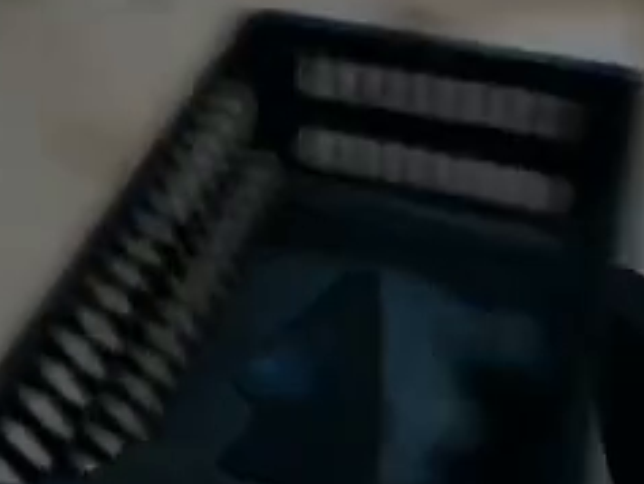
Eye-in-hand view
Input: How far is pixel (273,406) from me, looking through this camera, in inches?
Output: Estimated at 2.8 in.
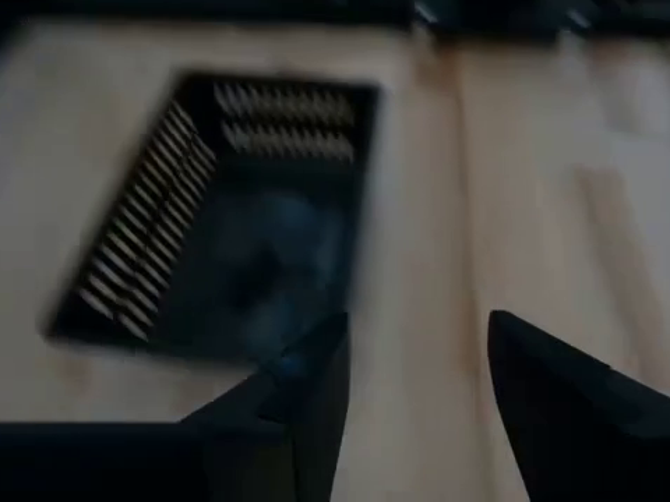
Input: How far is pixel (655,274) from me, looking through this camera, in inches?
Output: Estimated at 8.8 in.
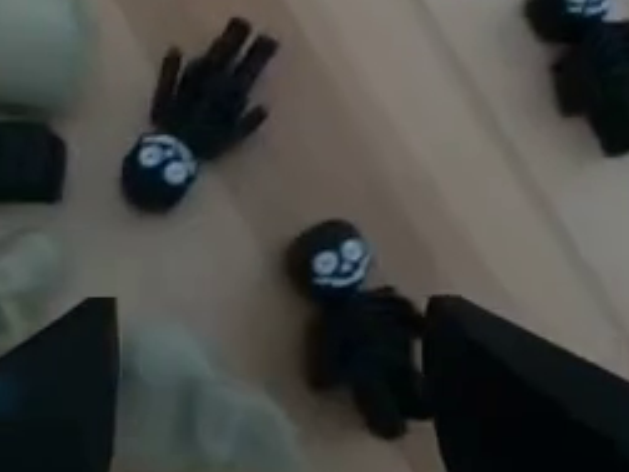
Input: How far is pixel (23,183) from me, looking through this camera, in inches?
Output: Estimated at 4.6 in.
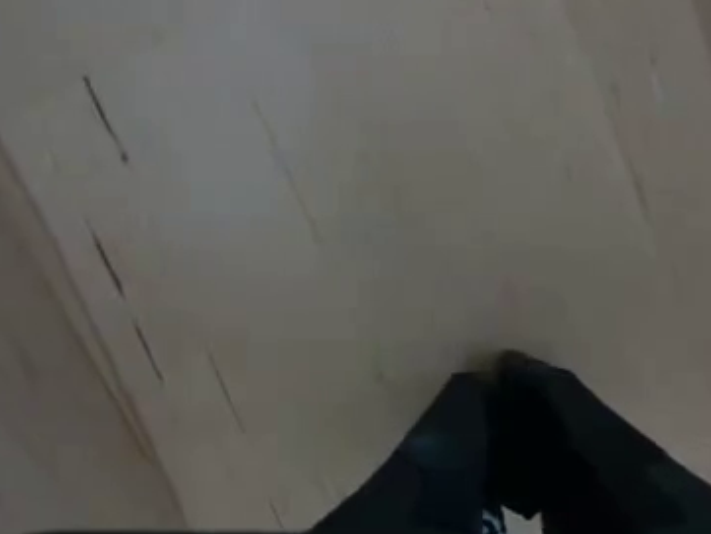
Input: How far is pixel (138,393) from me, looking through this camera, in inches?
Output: Estimated at 4.3 in.
